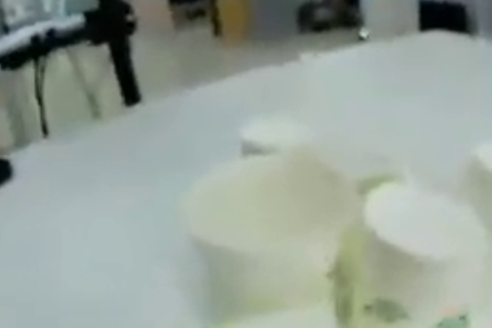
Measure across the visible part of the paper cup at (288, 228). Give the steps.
Physical span ≈ 6.2 cm
Opposite edges: (196, 246), (355, 216)
Span in the image = √((355 − 196)² + (246 − 216)²) = 162 px
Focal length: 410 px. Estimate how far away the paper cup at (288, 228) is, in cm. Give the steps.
Distance = focal length × physical span ÷ span in the image = 410 × 6.2 ÷ 162 = 15.7 cm
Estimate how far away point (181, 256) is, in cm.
27.6
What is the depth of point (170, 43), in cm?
583.8
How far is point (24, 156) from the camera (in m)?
0.51
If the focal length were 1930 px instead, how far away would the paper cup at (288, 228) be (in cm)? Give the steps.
Distance = focal length × physical span ÷ span in the image = 1930 × 6.2 ÷ 162 = 73.9 cm
